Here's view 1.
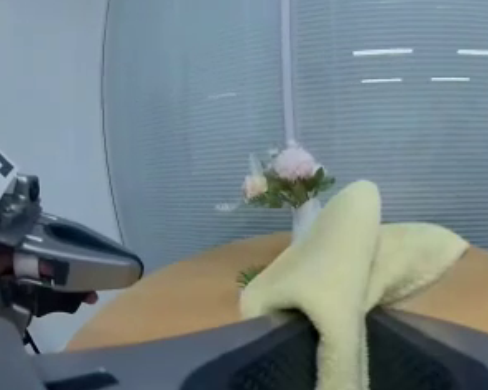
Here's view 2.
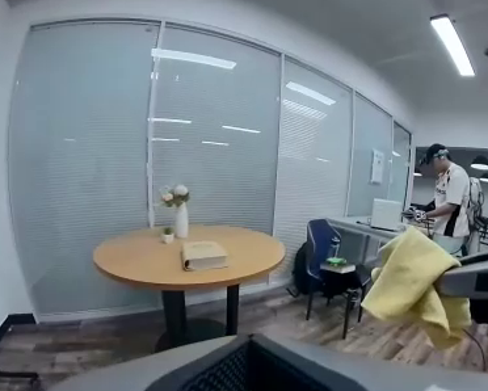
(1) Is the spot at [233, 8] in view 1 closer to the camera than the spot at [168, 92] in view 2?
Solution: Yep
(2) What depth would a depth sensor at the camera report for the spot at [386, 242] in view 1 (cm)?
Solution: Roughly 9.4 centimeters
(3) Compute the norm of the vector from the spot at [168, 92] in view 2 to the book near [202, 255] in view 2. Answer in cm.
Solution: Roughly 129.7 centimeters
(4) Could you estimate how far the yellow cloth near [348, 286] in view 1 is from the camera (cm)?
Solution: Roughly 8.7 centimeters
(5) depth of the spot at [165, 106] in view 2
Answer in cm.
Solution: Roughly 141.3 centimeters
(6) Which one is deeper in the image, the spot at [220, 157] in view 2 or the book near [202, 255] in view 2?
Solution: The spot at [220, 157] in view 2
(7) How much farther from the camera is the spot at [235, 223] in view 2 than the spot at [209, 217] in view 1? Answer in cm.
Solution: 54.9 centimeters
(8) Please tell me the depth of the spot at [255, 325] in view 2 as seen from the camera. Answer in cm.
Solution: Roughly 130.3 centimeters
